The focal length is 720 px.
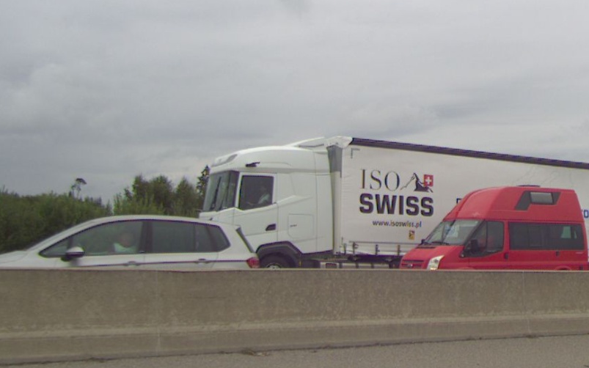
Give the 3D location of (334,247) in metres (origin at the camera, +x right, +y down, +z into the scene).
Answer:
(0.65, 0.96, 11.35)

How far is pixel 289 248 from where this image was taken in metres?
11.0

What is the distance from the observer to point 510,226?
18154 millimetres

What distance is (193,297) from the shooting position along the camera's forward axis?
7.96 metres

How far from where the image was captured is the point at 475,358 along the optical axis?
804 centimetres

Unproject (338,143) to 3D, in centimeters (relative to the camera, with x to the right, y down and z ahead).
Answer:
(125, -107, 2003)

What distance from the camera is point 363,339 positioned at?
8.49 metres

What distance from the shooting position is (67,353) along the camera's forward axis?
7.29 m

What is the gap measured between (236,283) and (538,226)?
11359mm

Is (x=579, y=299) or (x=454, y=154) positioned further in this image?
(x=454, y=154)

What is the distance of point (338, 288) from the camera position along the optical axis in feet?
28.2

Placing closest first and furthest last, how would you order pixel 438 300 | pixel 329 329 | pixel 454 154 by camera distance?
pixel 329 329, pixel 438 300, pixel 454 154

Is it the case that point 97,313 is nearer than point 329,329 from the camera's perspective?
Yes

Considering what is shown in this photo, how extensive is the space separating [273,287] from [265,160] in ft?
40.3

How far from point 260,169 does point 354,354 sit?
1283cm

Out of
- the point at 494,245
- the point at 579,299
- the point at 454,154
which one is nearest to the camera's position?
the point at 579,299

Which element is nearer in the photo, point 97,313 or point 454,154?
point 97,313

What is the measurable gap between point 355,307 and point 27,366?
3623 mm

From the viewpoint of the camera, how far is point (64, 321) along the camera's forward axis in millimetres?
7407

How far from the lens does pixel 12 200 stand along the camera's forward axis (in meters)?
45.3

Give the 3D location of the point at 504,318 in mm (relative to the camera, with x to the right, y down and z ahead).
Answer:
(2825, 1730, 9379)

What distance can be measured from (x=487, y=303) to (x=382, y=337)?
171 cm

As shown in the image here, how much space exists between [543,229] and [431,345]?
9.80 m
